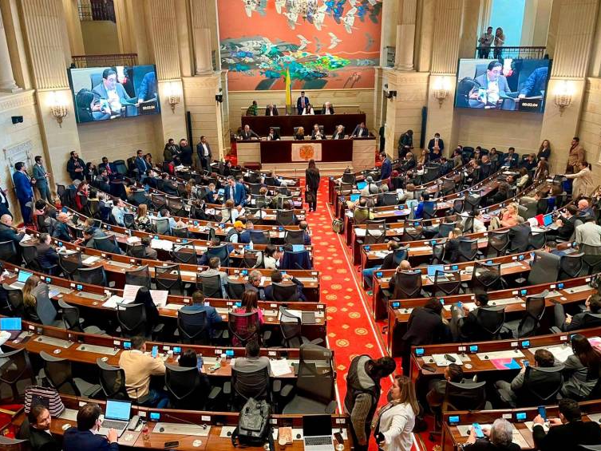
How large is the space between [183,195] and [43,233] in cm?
527

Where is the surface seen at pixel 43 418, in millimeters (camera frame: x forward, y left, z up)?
(4815, 2450, -1841)

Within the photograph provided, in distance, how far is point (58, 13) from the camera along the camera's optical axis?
15074 mm

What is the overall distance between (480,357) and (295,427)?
2.72 m

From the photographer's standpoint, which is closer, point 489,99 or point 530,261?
point 530,261

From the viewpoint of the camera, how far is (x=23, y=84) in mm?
14311

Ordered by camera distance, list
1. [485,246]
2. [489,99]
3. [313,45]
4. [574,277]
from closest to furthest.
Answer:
[574,277]
[485,246]
[489,99]
[313,45]

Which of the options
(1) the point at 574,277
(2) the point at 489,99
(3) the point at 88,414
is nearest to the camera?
(3) the point at 88,414

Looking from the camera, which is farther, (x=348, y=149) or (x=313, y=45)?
(x=313, y=45)

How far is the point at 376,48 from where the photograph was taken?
24.4 metres

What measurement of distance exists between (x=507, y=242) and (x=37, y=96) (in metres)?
13.4

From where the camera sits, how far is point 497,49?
1849cm

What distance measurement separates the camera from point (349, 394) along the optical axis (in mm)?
5543

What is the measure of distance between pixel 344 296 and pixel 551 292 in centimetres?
372

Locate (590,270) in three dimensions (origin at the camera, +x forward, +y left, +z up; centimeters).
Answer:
(881, -501, -77)

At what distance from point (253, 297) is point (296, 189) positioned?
8.68 meters

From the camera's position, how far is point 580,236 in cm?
929

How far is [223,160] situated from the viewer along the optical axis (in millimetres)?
20634

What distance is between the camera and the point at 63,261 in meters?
9.06

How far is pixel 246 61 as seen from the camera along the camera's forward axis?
79.2ft

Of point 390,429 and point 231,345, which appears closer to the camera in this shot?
point 390,429

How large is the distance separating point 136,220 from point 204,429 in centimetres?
713

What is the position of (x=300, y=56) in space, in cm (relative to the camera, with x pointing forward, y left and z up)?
(2428, 0, 811)
